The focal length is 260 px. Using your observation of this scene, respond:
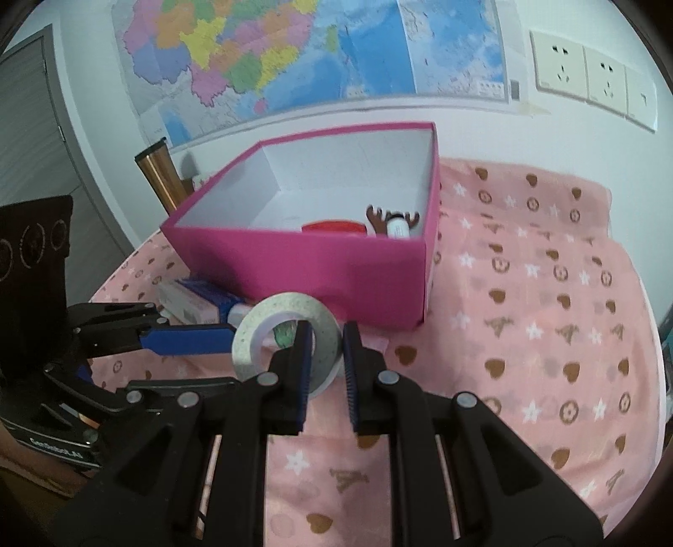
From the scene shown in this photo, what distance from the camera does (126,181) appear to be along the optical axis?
2.826ft

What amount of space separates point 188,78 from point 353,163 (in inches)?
16.95

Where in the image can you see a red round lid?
[334,227]

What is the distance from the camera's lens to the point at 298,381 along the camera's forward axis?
0.079 meters

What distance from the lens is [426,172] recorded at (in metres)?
0.338

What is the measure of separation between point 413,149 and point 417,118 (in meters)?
0.052

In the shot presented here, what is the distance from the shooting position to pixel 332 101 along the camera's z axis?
1.139 ft

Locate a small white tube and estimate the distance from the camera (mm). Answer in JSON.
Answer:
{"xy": [398, 229], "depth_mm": 263}

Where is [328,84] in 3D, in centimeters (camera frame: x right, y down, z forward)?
(0.3, -27.5, 32.8)

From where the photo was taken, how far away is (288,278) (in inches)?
8.69

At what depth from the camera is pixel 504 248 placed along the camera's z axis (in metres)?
0.250

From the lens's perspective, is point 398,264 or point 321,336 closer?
point 321,336

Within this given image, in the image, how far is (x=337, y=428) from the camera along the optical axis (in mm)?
166

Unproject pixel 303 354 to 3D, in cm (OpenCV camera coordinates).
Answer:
(-0.8, 3.4, 9.2)

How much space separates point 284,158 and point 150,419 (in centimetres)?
42.1

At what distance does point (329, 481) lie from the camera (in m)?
0.134

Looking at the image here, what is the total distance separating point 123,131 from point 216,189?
75.1 centimetres

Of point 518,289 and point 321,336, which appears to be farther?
point 518,289

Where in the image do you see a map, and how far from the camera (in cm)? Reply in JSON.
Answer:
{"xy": [294, 55], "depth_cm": 30.8}

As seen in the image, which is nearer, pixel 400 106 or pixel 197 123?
pixel 400 106
